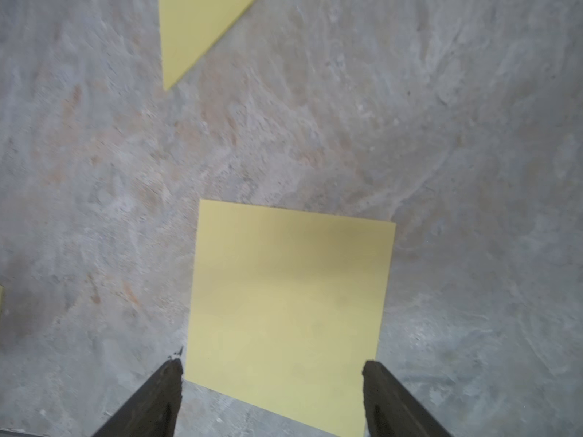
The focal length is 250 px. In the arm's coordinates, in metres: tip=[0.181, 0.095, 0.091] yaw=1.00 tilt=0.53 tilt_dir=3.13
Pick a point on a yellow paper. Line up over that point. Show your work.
Yellow paper: pixel (292, 270)
Where the gripper would land: (308, 302)
Error right in the picture ≈ -0.012 m
Error up in the picture ≈ 0.022 m
Picture right, in the arm's axes = (cos(yaw), sin(yaw)) = (cos(1.00), sin(1.00)) = (0.540, 0.841)
Picture up, in the arm's axes = (-sin(yaw), cos(yaw)) = (-0.841, 0.540)
Move = error right × picture right + error up × picture up = -0.012 × (0.540, 0.841) + 0.022 × (-0.841, 0.540) = (-0.025, 0.002) m
Goal = tip + move = (0.181, 0.095) + (-0.025, 0.002) = (0.156, 0.097) m
Distance to move = √((-0.025)² + 0.002²) = 0.025 m
Lined up before the move (within 0.02 m)? 0.025 ≥ 0.02, so no
